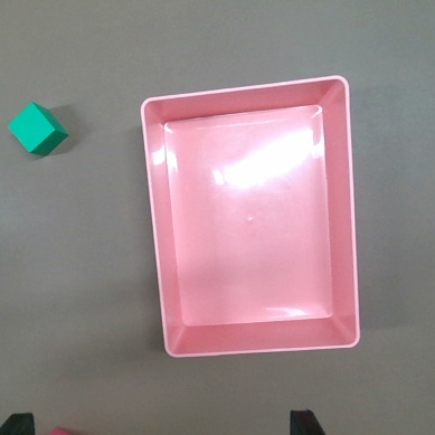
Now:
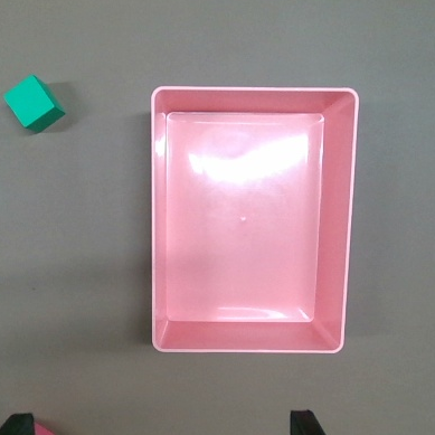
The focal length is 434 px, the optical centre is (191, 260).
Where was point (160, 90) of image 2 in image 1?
[149, 101]
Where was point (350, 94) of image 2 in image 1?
[339, 81]
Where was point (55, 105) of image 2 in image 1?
[56, 128]
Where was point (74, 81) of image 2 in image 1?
[73, 102]
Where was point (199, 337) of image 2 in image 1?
[214, 340]
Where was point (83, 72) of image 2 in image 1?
[81, 93]
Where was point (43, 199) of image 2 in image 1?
[55, 218]
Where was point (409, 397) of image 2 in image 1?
out of view
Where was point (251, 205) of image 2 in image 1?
[256, 204]
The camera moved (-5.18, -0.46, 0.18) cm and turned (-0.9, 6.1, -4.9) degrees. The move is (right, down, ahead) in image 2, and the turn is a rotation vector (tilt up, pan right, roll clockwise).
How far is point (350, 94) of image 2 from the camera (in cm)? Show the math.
In image 1: (339, 81)
Lens distortion: small
Without the rotation = (339, 81) rotated by (0.9, -6.1, 4.9) degrees = (304, 90)
Shift in x = 304 − 350 = -46 px
Pixels from centre = 304 − 191 = 113 px
Depth = (focal length × move right − pixels from centre × move ahead) ÷ shift = (434 × (-5.18) − 113 × 0.18) ÷ (-46) = (-2248.12 − 20.34) ÷ (-46) = -2268.46 ÷ (-46) = 49.3 cm
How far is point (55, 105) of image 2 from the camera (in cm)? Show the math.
In image 1: (56, 128)
Lens distortion: small
Without the rotation = (56, 128) rotated by (0.9, -6.1, 4.9) degrees = (15, 102)
Shift in x = 15 − 55 = -40 px
Pixels from centre = 15 − 191 = -176 px
Depth = (focal length × move right − pixels from centre × move ahead) ÷ shift = (434 × (-5.18) − (-176) × 0.18) ÷ (-40) = (-2248.12 − (-31.68)) ÷ (-40) = -2216.44 ÷ (-40) = 55.4 cm
